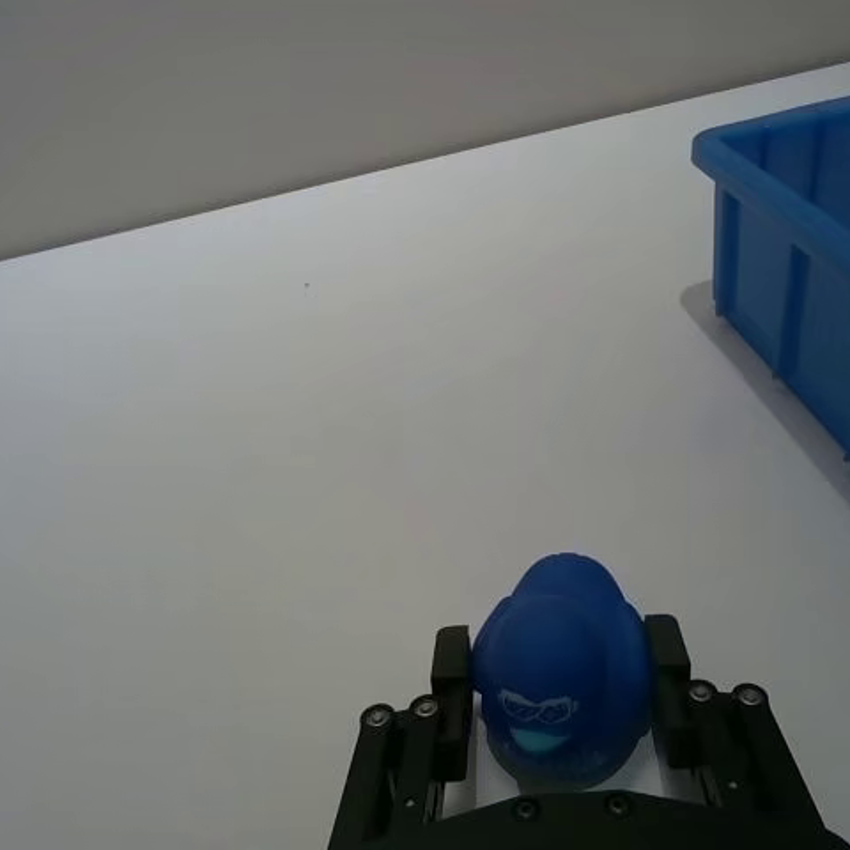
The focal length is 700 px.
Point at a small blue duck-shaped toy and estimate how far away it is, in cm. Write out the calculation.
Pixel: (562, 668)
Edges: (473, 670), (649, 670)
Size in pixels = 649 - 473 = 176 px
Physical size ≈ 3.9 cm
Depth = focal length * physical size / size in pixels = 700 * 3.9 / 176 = 15.5 cm
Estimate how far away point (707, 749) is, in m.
0.140
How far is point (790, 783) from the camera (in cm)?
13.3
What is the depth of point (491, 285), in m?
0.325
